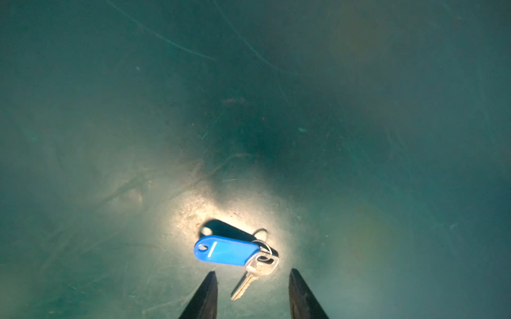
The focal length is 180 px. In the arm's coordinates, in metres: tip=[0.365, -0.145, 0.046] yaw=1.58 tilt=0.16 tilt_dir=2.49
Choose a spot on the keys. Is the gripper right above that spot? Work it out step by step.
Keys: at (226, 251)
Spot straight below the gripper: (245, 233)
Offset right in the image ~ -0.013 m
Offset up in the image ~ -0.010 m
Image right, in the arm's axes = (cos(yaw), sin(yaw)) = (cos(1.58), sin(1.58)) = (-0.009, 1.000)
Image up, in the arm's axes = (-sin(yaw), cos(yaw)) = (-1.000, -0.009)
Move = offset right * image right + offset up * image up = -0.013 * (-0.009, 1.000) + (-0.010) * (-1.000, -0.009) = (0.010, -0.013) m
Goal = tip + move = (0.365, -0.145) + (0.010, -0.013) = (0.375, -0.158) m
Distance to move = sqrt(0.010**2 + (-0.013)**2) = 0.016 m
Lined up (within 0.02 m)? 0.016 < 0.02, so yes
